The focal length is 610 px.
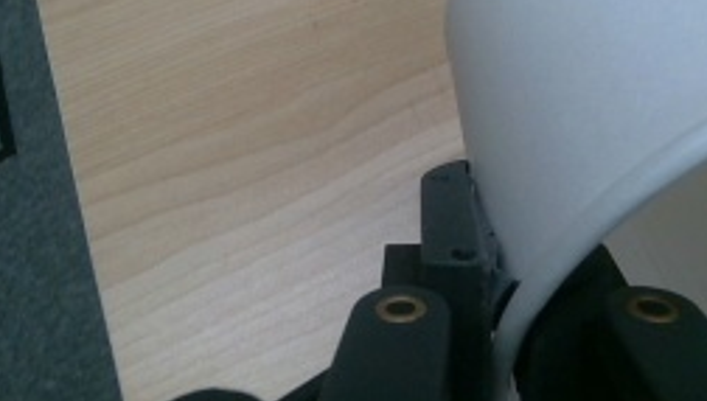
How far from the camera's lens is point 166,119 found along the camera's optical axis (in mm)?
245

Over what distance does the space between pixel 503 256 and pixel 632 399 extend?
0.086 ft

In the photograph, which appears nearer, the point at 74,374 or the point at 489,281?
the point at 489,281

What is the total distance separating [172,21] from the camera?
259 mm

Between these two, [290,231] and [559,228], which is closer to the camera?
[559,228]

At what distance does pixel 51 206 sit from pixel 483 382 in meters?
1.064

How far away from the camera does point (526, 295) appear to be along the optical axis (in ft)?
0.245

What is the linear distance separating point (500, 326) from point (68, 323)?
3.300 ft

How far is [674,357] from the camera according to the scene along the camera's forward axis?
0.061 m

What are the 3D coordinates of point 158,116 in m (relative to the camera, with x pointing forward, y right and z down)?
(0.246, -0.075, -0.033)

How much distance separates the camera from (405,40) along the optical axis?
23.7cm

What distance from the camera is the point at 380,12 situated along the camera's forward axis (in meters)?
0.243

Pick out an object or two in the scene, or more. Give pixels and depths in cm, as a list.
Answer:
- white paper cup (697, 124): 6.1 cm

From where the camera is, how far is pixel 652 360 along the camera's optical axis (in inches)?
2.41

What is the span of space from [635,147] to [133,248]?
200mm

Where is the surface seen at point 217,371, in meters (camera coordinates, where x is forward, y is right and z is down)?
(0.212, -0.045, 0.057)

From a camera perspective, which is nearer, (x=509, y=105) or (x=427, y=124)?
(x=509, y=105)

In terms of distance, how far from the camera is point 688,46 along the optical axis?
6.8 cm
